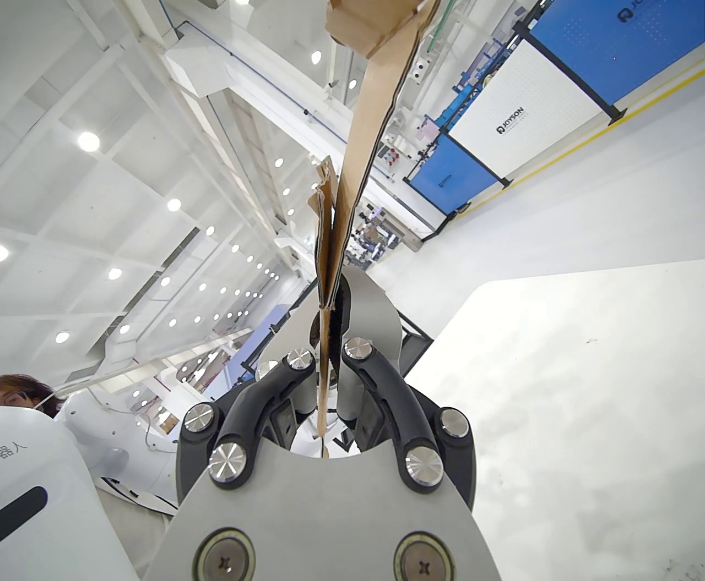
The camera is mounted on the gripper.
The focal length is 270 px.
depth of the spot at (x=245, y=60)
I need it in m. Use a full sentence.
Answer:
The spot at (x=245, y=60) appears at a camera distance of 2.79 meters.
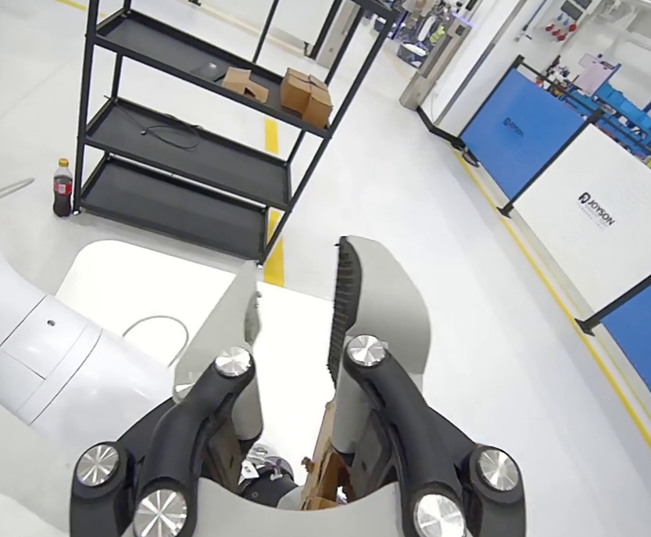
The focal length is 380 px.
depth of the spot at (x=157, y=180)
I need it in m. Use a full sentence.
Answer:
The spot at (x=157, y=180) appears at a camera distance of 1.46 meters.
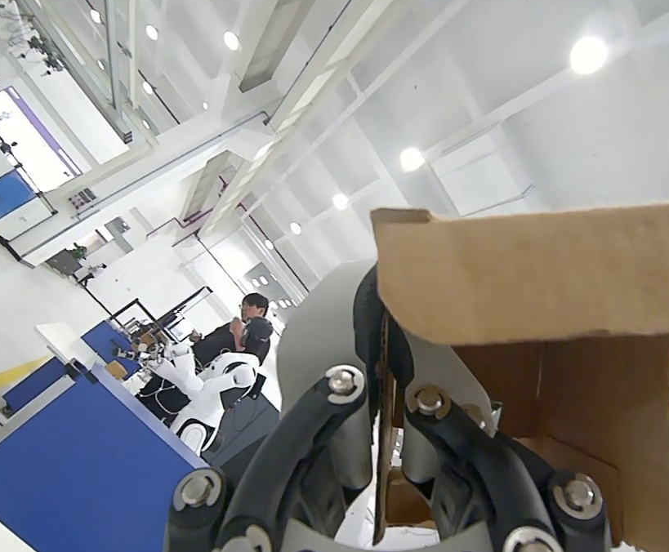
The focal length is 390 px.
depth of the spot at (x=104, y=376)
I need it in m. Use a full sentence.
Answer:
The spot at (x=104, y=376) appears at a camera distance of 1.11 meters.
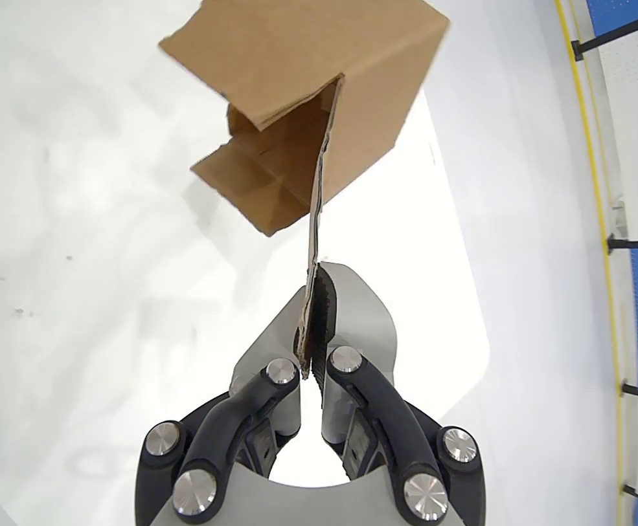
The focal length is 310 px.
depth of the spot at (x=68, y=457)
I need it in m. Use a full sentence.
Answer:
The spot at (x=68, y=457) appears at a camera distance of 0.25 meters.
